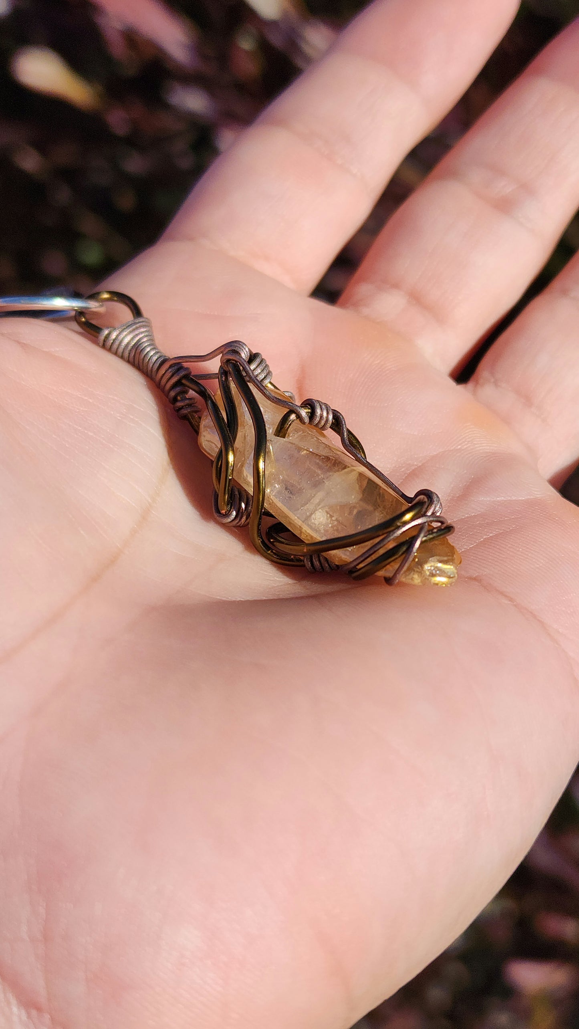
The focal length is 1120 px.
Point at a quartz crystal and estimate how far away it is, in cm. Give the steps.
Position in the image: (323, 490)
Endpoints: (206, 412), (454, 578)
Apparent span = √((454 − 206)² + (578 − 412)²) = 298 px
Physical span ≈ 3.3 cm
Depth = focal length × physical span / apparent span = 1120 × 3.3 / 298 = 12.4 cm
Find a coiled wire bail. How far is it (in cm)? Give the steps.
Position in the image: (142, 351)
Endpoints: (89, 295), (198, 413)
Apparent span = √((198 − 89)² + (413 − 295)²) = 161 px
Physical span ≈ 1.9 cm
Depth = focal length × physical span / apparent span = 1120 × 1.9 / 161 = 13.2 cm
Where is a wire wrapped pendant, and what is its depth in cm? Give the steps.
Position in the image: (288, 466)
Endpoints: (91, 299), (448, 584)
Apparent span = √((448 − 91)² + (584 − 299)²) = 457 px
Physical span ≈ 5.0 cm
Depth = focal length × physical span / apparent span = 1120 × 5.0 / 457 = 12.3 cm
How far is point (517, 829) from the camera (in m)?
0.106
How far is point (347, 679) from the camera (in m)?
0.104
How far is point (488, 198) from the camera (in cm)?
16.2
